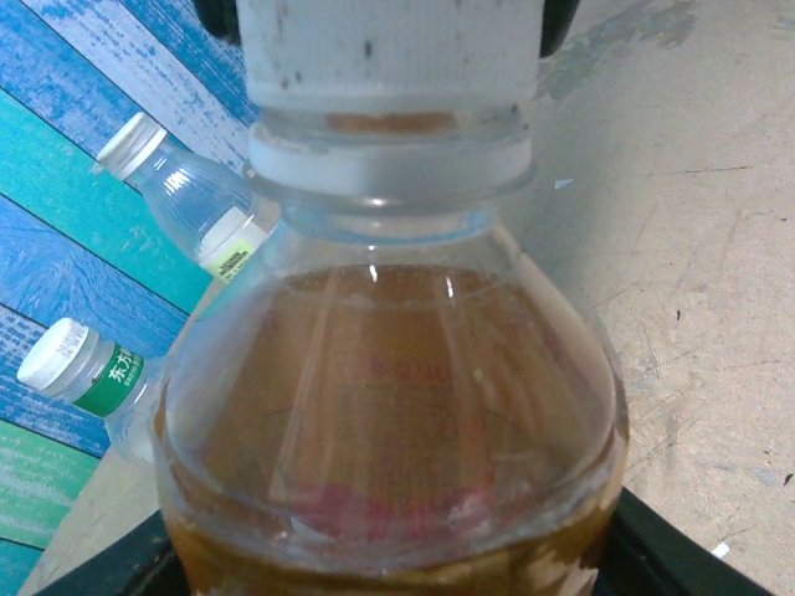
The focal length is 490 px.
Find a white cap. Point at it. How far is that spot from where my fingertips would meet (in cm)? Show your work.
Where the fingertips would meet: at (402, 466), depth ≈ 9.5 cm
White cap: at (56, 348), depth ≈ 24.7 cm
Forward = object depth − fingertip depth = 24.7 − 9.5 = 15.2 cm
Right of the fingertips ≈ -17.7 cm
Down from the fingertips ≈ -0.8 cm
Straight-line distance = √(forward² + right² + down²) = √(15.2² + (-17.7)² + (-0.8)²) = 23.3 cm
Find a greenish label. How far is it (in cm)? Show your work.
Pixel: (114, 384)
Edges: (100, 375), (127, 394)
Span in the image = √((127 − 100)² + (394 − 375)²) = 33 px
True span ≈ 1.8 cm
Distance = focal length × true span / span in the image = 490 × 1.8 / 33 = 26.7 cm
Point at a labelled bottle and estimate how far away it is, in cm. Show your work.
Pixel: (200, 201)
Edges: (159, 223), (212, 160)
Span in the image = √((212 − 159)² + (223 − 160)²) = 82 px
True span ≈ 5.1 cm
Distance = focal length × true span / span in the image = 490 × 5.1 / 82 = 30.5 cm
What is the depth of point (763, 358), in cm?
19.7
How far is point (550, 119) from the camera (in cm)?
38.7
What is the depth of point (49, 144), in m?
0.531
